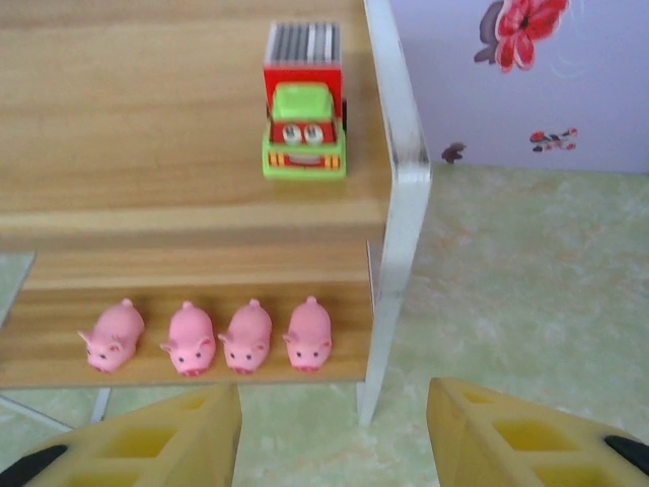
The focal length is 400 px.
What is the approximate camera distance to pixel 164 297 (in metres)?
0.316

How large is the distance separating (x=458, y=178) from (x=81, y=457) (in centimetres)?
60.9

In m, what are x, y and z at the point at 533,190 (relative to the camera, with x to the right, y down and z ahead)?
(0.308, -0.081, 0.586)

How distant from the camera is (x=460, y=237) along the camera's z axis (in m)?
0.540

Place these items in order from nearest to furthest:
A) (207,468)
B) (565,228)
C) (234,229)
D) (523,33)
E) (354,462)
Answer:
(207,468) → (234,229) → (354,462) → (523,33) → (565,228)

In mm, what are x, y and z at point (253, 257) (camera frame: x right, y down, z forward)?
(-63, 11, 337)

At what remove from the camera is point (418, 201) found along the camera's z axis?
12.2 centimetres

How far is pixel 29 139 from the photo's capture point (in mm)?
167

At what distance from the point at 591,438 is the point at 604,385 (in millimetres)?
460

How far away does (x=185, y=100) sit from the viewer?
0.588 feet

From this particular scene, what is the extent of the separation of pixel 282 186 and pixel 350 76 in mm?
77

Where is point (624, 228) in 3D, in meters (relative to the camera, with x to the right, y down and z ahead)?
(0.412, -0.021, 0.543)

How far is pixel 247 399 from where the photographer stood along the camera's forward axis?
0.425 m

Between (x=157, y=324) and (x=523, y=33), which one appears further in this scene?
(x=523, y=33)

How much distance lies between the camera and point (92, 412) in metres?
0.419

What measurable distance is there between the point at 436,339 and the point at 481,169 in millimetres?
296

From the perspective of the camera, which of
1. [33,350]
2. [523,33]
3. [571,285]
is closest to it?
[33,350]

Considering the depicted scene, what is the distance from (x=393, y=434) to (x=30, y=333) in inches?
13.27

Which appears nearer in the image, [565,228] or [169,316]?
[169,316]

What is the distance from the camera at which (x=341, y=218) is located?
13.8 centimetres

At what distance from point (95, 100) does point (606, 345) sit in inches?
21.15

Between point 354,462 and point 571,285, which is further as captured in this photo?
point 571,285

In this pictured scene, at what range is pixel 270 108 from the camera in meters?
0.139
